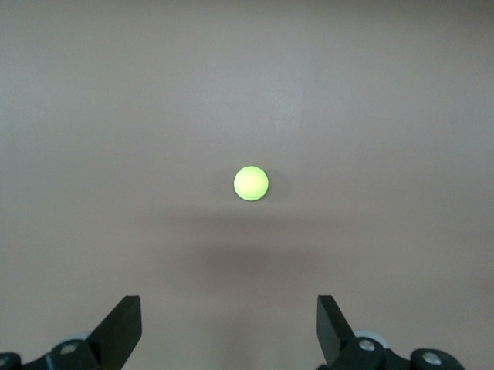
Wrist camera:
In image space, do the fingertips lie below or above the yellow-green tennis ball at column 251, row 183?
below
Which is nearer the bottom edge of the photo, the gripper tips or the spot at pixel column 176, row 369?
the spot at pixel column 176, row 369
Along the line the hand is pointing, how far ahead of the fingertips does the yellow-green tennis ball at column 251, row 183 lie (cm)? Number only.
39.9
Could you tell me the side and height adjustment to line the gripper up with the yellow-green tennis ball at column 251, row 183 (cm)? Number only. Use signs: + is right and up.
(1.3, 3.7)
